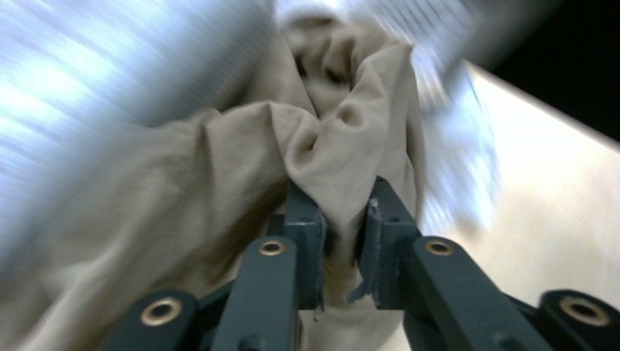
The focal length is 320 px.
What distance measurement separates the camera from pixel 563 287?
192 millimetres

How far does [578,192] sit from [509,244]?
0.091 metres

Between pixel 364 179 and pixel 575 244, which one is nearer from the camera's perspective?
pixel 364 179

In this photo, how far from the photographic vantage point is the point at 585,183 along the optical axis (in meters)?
0.250

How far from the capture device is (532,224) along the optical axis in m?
0.220

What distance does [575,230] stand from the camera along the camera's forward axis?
0.220 metres

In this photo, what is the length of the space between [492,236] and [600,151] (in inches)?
6.29

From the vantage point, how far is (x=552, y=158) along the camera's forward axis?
0.863ft

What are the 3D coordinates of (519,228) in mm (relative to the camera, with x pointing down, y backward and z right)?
(37, -216, 145)

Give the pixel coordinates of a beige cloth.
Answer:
[242,160]

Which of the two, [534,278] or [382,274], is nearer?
[382,274]

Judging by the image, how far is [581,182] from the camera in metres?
0.250

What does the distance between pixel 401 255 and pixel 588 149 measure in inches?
11.82

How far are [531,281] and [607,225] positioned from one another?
0.088 meters

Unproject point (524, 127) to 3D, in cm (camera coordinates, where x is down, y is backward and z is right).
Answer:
(-4.3, -28.4, 19.5)

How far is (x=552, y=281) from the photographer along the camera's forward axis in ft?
0.635

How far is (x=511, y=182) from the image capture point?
0.794ft
